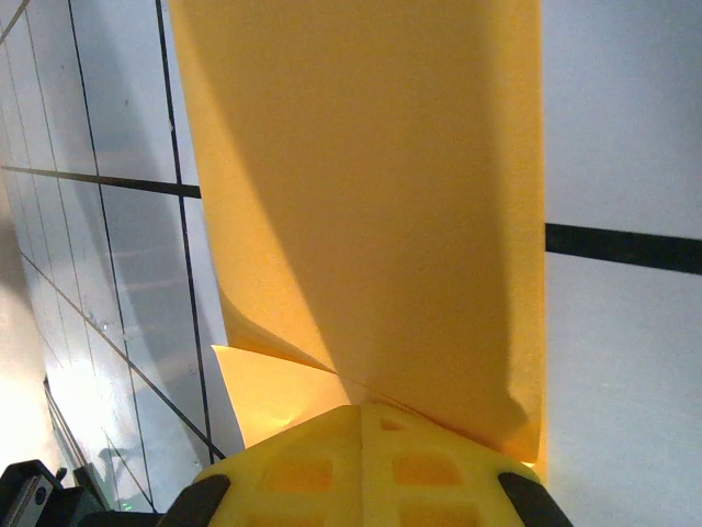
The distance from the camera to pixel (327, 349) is 10.1 centimeters.
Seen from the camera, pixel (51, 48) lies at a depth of 23.4 centimeters.
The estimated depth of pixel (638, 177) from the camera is 5.0 centimeters.
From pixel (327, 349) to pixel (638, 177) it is 7.0 centimeters.
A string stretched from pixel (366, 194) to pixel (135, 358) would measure 19.7 centimeters.
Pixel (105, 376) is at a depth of 29.4 centimeters.
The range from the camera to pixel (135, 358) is 22.9 centimeters.
